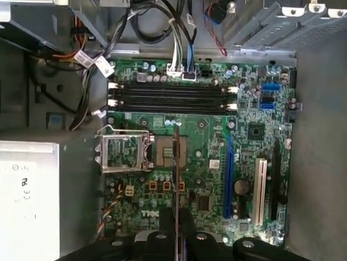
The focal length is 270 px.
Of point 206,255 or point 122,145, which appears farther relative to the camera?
point 122,145

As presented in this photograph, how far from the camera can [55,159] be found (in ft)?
0.689

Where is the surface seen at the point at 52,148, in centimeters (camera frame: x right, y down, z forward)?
(-9.5, 1.4, 20.9)

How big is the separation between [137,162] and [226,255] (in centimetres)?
26.1

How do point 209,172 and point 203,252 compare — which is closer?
point 203,252

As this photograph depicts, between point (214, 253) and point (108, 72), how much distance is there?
0.264m

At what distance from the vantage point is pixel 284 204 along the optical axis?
0.367 metres

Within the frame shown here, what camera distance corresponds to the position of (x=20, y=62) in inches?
13.00

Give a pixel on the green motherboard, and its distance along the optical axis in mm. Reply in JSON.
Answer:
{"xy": [210, 151], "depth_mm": 360}

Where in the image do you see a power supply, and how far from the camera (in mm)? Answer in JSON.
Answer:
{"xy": [8, 205], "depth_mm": 209}

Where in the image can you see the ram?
(176, 172)

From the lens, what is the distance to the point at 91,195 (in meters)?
0.316

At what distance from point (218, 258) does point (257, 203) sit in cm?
28.1

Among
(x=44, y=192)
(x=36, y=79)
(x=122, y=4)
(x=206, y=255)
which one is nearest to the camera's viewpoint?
(x=206, y=255)

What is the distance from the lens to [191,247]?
0.348 ft

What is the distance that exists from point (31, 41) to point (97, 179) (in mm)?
179

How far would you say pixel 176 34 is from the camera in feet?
0.964

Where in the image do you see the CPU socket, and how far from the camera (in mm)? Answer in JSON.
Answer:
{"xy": [125, 151], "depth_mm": 354}

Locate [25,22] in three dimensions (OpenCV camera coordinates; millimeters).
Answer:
(-126, -92, 223)

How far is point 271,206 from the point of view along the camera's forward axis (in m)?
0.363

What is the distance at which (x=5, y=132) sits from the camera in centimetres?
27.3
